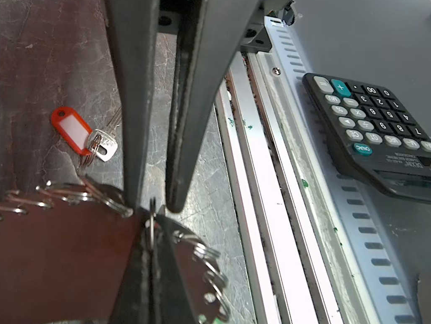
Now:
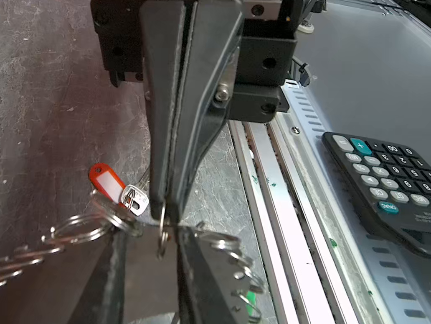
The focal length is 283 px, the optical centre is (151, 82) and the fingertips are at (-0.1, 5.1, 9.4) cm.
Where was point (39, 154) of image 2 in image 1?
out of view
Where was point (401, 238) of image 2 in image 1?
[371, 178]
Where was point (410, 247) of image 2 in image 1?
[379, 187]
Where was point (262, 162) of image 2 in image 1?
[240, 104]
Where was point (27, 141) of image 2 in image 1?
out of view
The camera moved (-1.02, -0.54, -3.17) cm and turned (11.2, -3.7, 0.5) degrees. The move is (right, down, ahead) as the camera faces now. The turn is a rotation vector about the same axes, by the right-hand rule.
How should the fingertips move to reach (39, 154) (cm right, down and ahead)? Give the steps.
Match in image 1: out of view, so can't triangulate
Depth by eye ≈ 26.8 cm
Right of the camera ≈ -10.6 cm
Down from the camera ≈ 6.3 cm
Offset = (right, down, depth) − fingertips = (-10.6, 6.3, 26.8) − (-0.1, 5.1, 9.4) = (-10.5, 1.2, 17.4) cm
Between the fingers? no
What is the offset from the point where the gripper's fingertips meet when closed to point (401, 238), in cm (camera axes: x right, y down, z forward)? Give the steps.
Match in image 1: (371, 178)
Lens distortion: small
Corrected for the turn = (371, 178) rotated by (-11.2, 3.7, -0.5) degrees = (427, 251)
Parallax in x = 427 − 401 = 26 px
Pixels from centre = 427 − 151 = 276 px
Depth = (focal length × move right − pixels from centre × move ahead) ÷ parallax = (283 × (-1.02) − 276 × (-3.17)) ÷ 26 = (-288.66 − (-874.92)) ÷ 26 = 586.26 ÷ 26 = 22.5 cm
Right of the camera ≈ 20.0 cm
Down from the camera ≈ 11.6 cm
Offset = (right, down, depth) − fingertips = (20.0, 11.6, 22.5) − (-0.1, 5.1, 9.4) = (20.1, 6.5, 13.1) cm
Between the fingers? no
